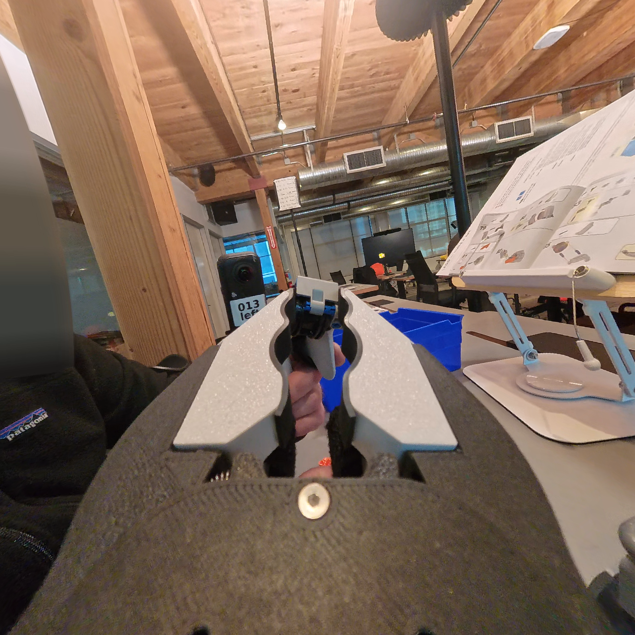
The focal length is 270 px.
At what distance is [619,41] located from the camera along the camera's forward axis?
3356 mm

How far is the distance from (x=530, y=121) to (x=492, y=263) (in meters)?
6.26

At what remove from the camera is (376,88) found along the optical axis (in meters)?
3.77

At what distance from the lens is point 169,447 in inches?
2.43

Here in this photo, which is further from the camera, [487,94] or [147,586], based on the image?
[487,94]

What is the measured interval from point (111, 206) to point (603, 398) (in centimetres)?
99.8

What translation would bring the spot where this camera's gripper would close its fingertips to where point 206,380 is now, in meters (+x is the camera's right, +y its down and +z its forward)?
(-0.033, 0.034, -0.073)

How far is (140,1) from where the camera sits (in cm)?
215.1

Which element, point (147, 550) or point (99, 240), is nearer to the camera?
point (147, 550)

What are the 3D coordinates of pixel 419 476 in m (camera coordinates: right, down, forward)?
(0.023, 0.035, 0.059)

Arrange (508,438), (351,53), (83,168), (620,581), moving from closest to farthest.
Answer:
(508,438) < (620,581) < (83,168) < (351,53)

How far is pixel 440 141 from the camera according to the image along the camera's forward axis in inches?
181.89

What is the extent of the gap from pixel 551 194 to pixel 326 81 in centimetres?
375.7

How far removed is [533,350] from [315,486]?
0.53 m

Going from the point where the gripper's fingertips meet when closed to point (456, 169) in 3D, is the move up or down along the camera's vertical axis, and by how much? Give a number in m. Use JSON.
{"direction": "up", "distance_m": 0.554}

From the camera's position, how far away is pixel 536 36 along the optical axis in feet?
10.14

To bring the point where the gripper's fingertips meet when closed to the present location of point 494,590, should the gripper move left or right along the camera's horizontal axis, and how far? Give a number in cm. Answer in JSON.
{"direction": "right", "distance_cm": 2.6}

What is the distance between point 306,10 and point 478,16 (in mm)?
2027

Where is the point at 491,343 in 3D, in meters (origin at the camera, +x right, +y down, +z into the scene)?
(0.382, 0.058, 0.585)

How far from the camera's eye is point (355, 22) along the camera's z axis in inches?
106.97

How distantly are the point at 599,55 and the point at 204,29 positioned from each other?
16.413ft

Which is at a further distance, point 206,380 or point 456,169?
point 456,169

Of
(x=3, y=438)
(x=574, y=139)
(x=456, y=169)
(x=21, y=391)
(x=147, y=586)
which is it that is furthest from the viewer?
(x=456, y=169)

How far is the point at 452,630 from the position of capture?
0.120ft

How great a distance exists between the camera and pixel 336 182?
4.73 m

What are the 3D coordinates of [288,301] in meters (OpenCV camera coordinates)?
(-0.013, -0.007, 0.120)

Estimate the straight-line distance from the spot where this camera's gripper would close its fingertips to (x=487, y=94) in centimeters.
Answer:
568.5
